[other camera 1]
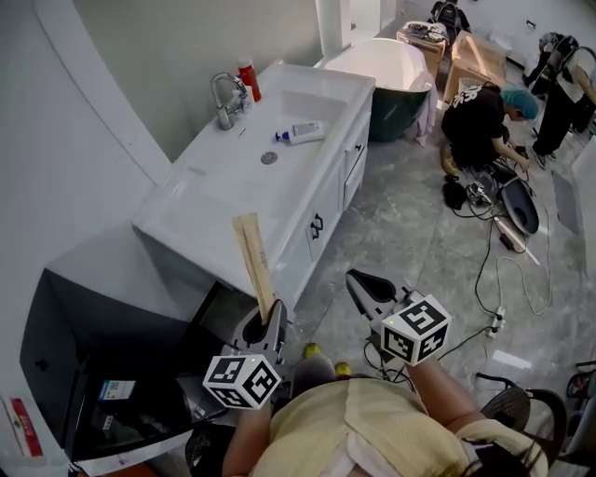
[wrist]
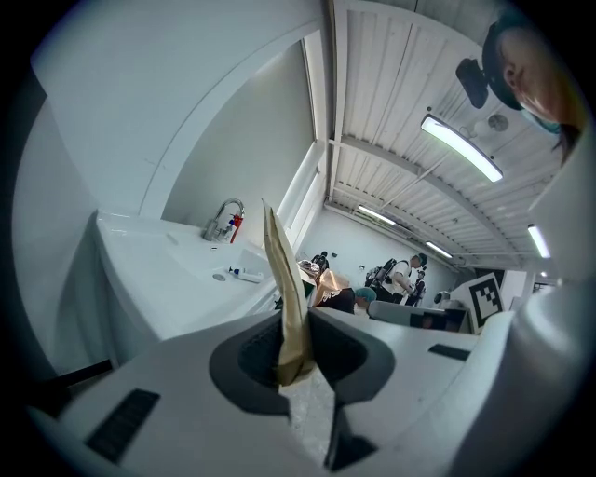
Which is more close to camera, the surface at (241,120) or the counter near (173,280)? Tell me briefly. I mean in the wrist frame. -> It looks like the counter near (173,280) is nearer.
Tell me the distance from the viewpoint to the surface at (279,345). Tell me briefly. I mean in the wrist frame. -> It's about 0.091 meters away.
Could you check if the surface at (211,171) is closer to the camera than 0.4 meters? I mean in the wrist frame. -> no
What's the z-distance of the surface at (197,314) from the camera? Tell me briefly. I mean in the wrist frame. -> It's roughly 0.254 meters from the lens.
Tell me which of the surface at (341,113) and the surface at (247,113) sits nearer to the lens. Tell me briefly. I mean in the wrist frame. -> The surface at (247,113) is closer to the camera.
